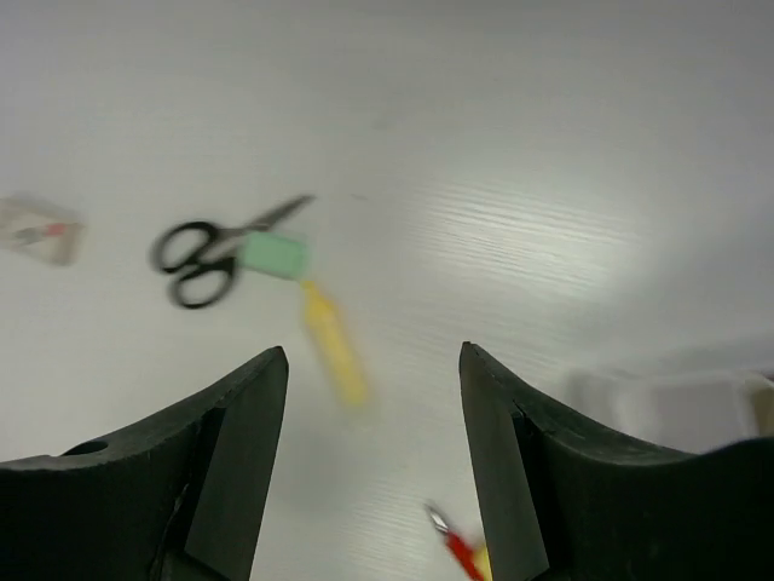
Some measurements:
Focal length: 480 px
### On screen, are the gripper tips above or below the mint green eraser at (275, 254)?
Below

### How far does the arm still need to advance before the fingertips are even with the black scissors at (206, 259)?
15 cm

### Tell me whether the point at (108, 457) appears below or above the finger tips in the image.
Below

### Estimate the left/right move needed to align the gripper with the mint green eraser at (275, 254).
Left 7 cm

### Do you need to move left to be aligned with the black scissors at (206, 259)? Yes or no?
Yes

